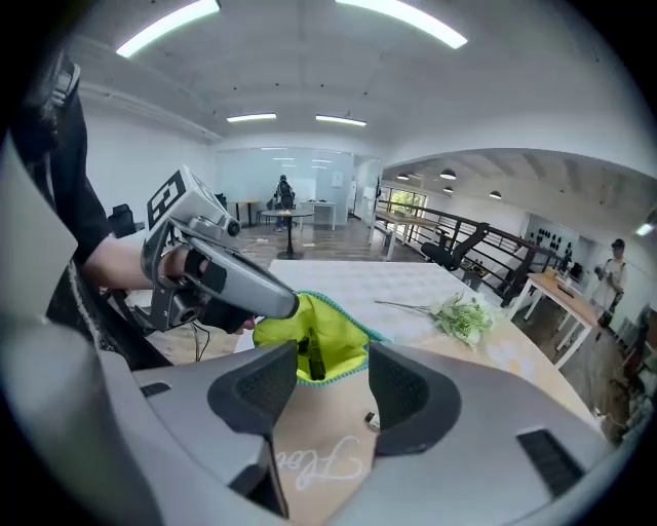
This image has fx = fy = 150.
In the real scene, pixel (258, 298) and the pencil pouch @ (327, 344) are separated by 6.7 cm, point to point.
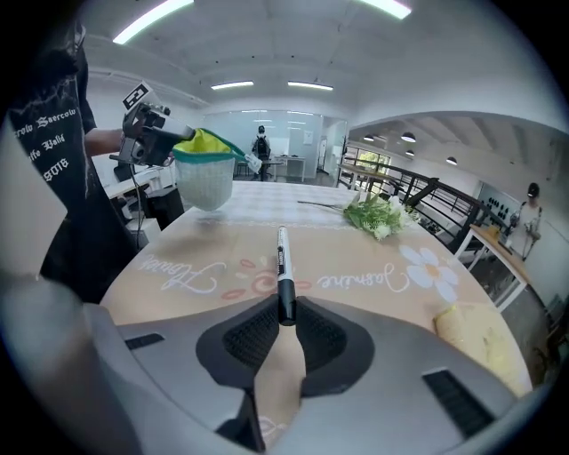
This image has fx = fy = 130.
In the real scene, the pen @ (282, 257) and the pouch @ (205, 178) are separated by 18.9 cm, point to point.
